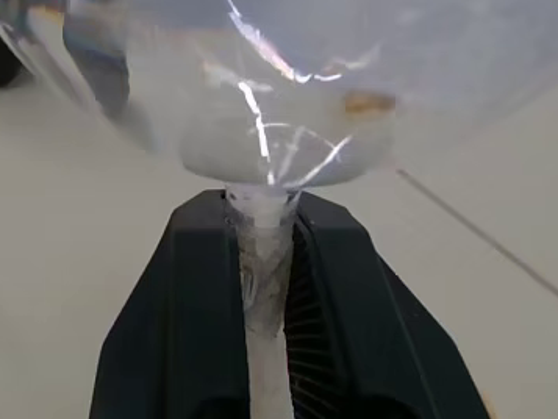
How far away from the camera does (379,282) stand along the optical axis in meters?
0.075

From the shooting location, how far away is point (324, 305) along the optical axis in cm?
7.0

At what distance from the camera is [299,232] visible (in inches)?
3.25

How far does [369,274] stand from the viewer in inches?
2.97

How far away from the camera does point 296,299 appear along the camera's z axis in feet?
0.267

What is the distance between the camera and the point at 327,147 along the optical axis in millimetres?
77

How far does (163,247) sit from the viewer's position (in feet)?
0.258

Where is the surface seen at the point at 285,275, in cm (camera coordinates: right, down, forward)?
(0.1, 0.9, 8.6)

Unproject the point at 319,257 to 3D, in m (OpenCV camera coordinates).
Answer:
(0.005, 0.006, 0.076)

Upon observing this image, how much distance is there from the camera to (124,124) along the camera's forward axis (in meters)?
0.077

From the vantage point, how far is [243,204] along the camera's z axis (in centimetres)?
8.3
